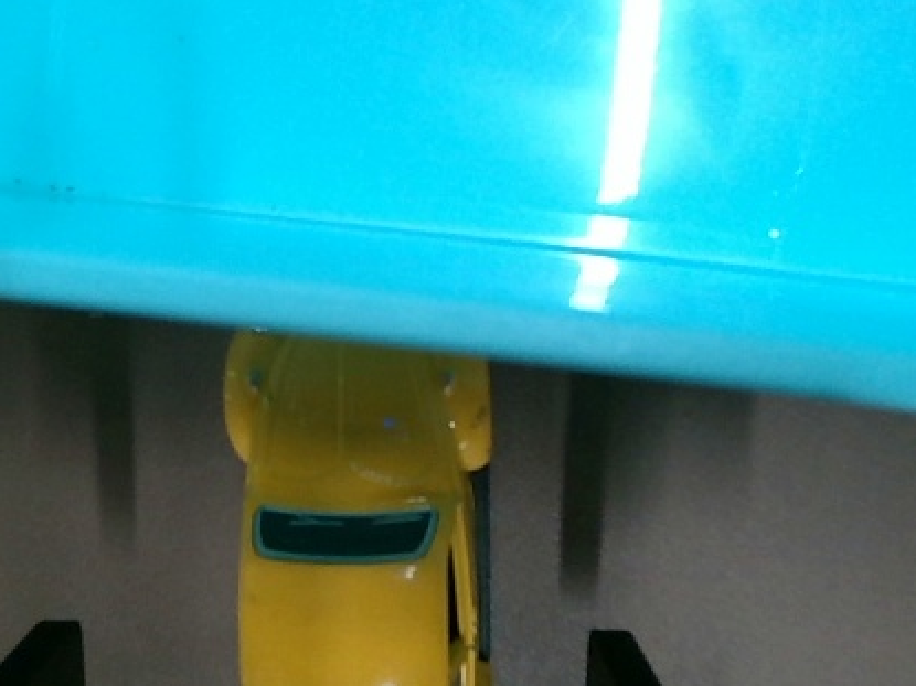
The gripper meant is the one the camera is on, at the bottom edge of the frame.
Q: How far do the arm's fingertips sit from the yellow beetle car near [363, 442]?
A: About 2.1 inches.
